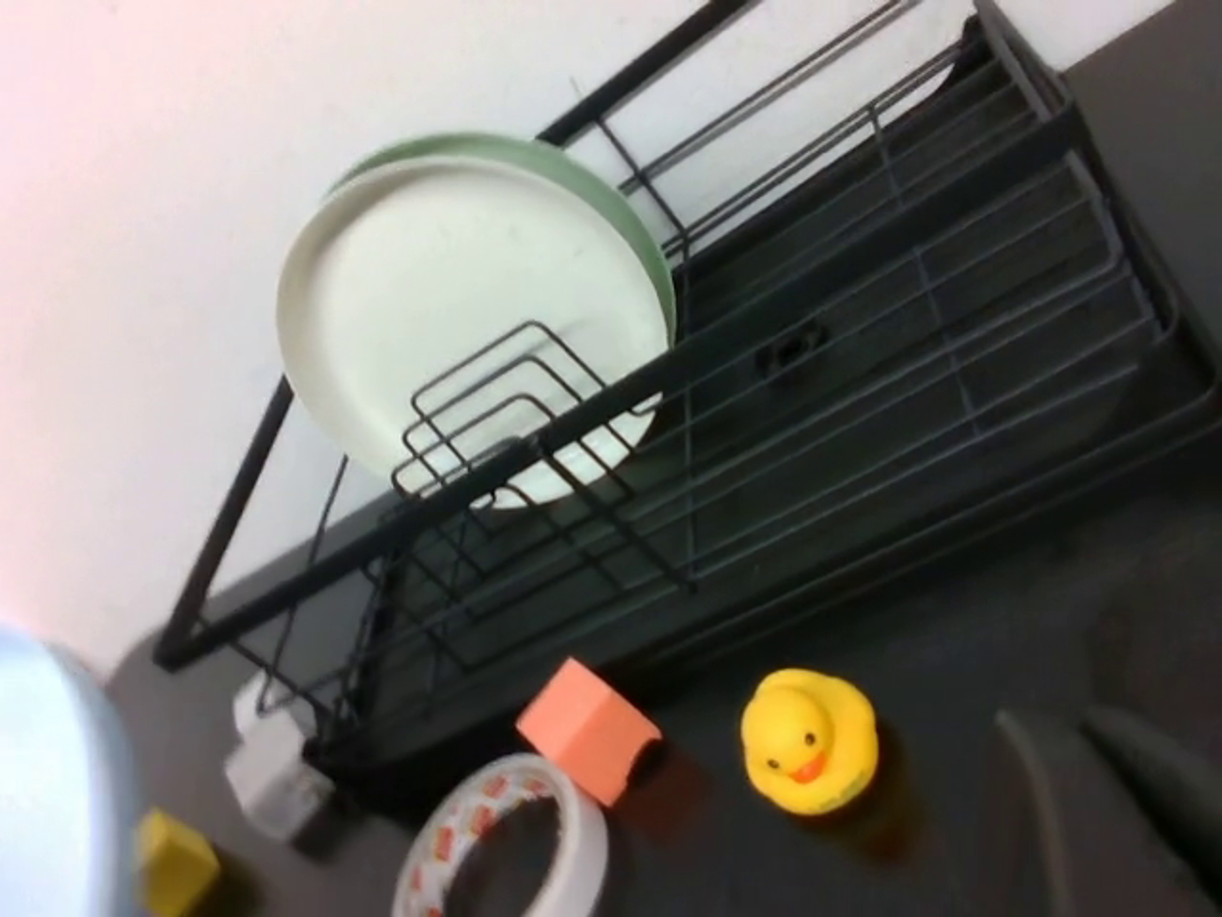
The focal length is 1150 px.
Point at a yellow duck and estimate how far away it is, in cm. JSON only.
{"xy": [808, 725], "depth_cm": 39.0}
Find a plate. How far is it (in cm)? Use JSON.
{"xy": [472, 285], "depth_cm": 56.7}
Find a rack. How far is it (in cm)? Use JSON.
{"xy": [936, 335], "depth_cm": 51.8}
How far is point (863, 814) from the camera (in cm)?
38.7
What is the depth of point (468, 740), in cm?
53.2
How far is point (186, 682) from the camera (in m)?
0.781
